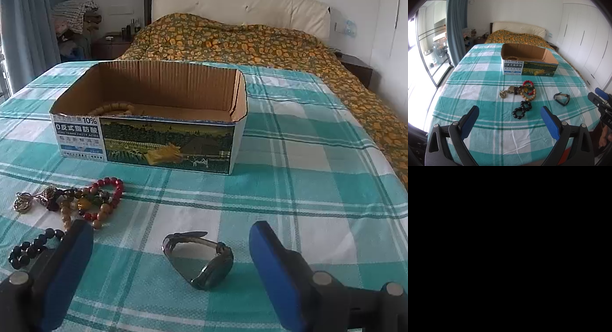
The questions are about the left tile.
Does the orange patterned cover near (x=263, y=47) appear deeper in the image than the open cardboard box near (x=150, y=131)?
Yes.
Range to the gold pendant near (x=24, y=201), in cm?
~29.6 centimetres.
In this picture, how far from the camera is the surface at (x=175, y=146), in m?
~0.355 metres.
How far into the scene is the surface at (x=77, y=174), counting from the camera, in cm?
~35.6 centimetres.
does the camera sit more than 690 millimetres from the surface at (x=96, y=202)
No.
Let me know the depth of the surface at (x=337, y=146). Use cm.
~45.4 centimetres.
